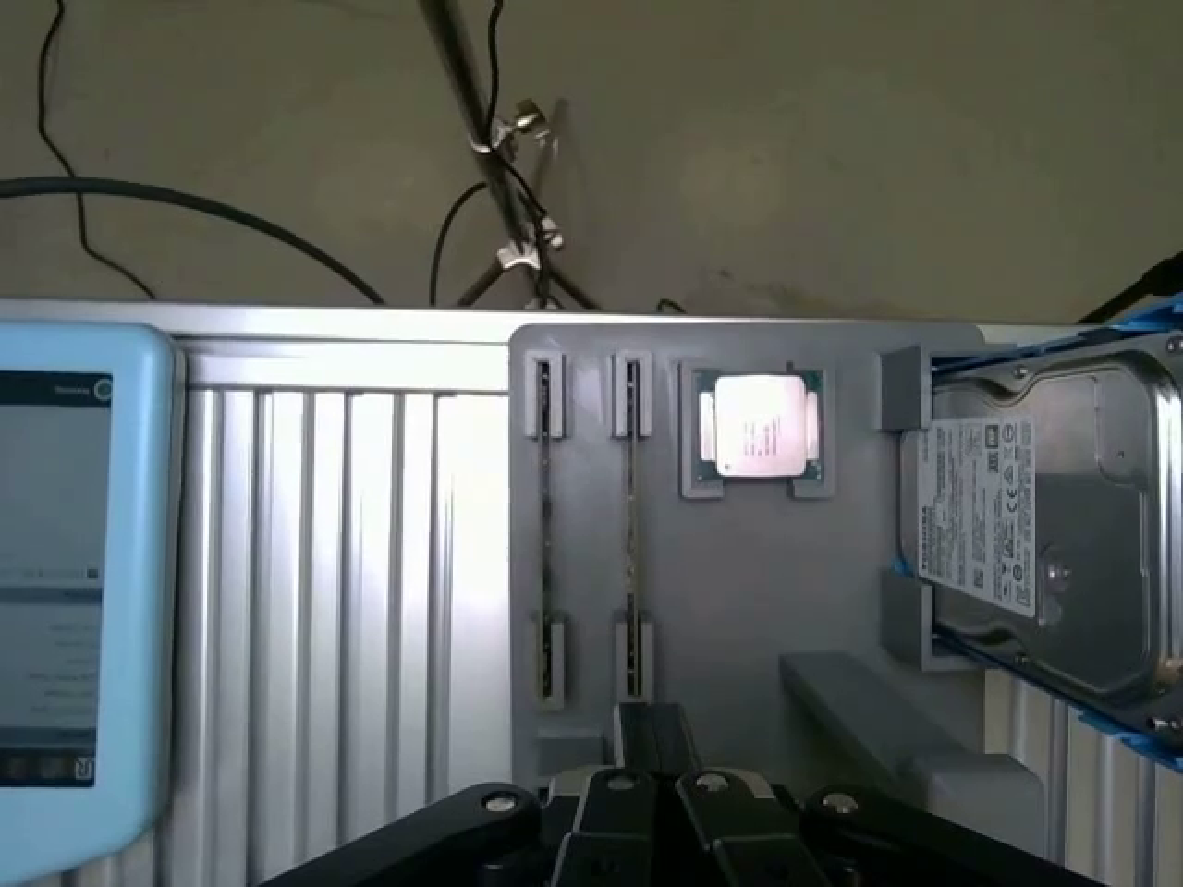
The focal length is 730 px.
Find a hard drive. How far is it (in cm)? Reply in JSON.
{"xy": [1041, 509], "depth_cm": 21.5}
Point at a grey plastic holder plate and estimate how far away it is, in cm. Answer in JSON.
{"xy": [758, 573], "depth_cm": 31.4}
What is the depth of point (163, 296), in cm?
115.1
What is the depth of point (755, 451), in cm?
30.1
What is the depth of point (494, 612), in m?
0.321
